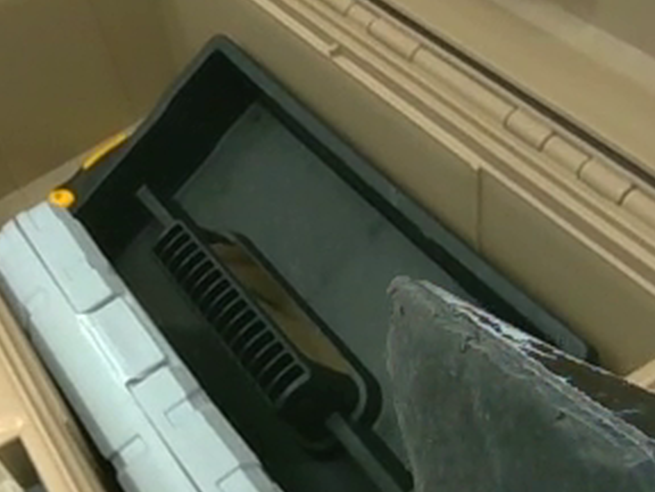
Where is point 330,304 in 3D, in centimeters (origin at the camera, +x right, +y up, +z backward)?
(-0.1, -2.9, -52.5)

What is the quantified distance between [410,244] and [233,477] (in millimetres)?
182

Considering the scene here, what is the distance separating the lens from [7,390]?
0.375m

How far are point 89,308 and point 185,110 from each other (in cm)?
18.9

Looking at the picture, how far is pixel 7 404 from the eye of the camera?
1.215 feet

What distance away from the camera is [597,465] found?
99 mm

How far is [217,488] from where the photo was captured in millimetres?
369

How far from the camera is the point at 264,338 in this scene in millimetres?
475

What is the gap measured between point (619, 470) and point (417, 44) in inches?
15.12

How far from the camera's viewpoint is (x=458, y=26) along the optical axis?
17.65 inches

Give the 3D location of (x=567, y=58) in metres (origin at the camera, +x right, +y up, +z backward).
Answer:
(0.094, 0.077, -0.427)

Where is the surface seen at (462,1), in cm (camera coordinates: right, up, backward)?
(5.8, 10.9, -45.9)

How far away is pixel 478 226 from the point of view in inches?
17.97

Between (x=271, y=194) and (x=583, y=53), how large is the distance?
19.9 cm

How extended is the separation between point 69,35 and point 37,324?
0.271 meters

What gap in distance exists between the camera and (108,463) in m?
0.406

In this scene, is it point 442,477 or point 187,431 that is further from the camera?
point 187,431

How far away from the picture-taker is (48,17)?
0.605m

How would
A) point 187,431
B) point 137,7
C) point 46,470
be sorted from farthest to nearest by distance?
1. point 137,7
2. point 187,431
3. point 46,470

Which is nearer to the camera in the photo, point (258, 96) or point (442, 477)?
point (442, 477)

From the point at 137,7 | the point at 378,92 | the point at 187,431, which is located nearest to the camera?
the point at 187,431

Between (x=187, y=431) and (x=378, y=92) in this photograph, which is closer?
(x=187, y=431)

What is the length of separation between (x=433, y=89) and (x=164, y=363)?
0.166m
